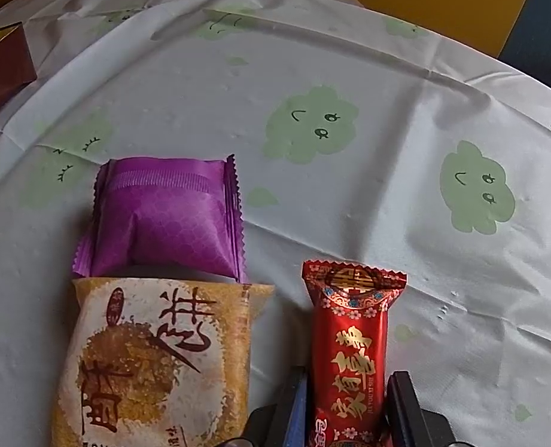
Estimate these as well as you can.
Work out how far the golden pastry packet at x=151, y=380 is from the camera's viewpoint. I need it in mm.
approx. 92 mm
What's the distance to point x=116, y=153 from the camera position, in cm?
approx. 17.1 cm
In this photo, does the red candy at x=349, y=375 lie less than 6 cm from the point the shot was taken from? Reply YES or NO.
NO
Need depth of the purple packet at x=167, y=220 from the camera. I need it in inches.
approx. 4.7 in
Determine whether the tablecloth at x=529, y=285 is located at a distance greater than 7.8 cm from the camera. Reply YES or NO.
YES
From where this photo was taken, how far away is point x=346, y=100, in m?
approx. 0.198 m
